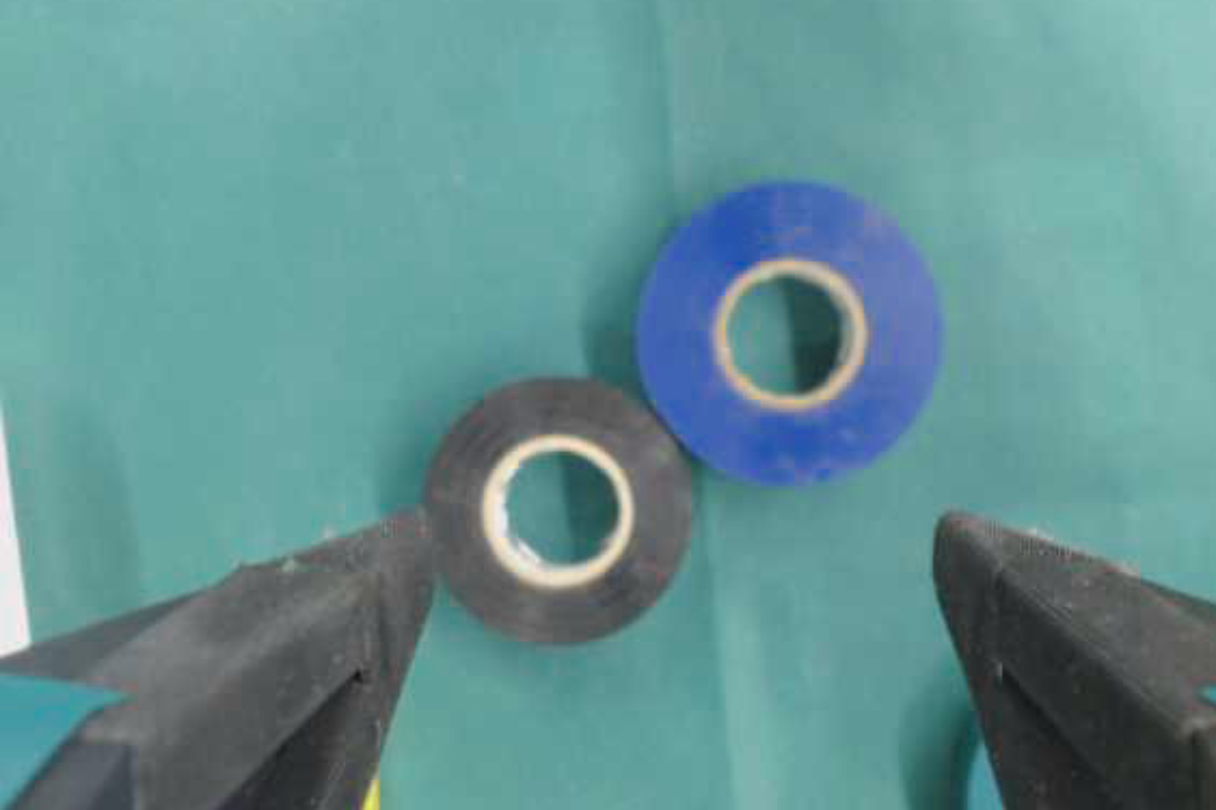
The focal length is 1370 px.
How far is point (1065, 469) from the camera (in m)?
0.366
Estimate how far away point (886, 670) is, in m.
0.368
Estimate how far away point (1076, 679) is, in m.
0.121
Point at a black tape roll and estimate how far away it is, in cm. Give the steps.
Location: (541, 601)
Opposite edges: (559, 379), (559, 642)
Size in pixels = 642 - 379 = 263 px
Actual size ~ 6.6 cm
Depth = focal length * actual size / size in pixels = 1370 * 6.6 / 263 = 34.4 cm
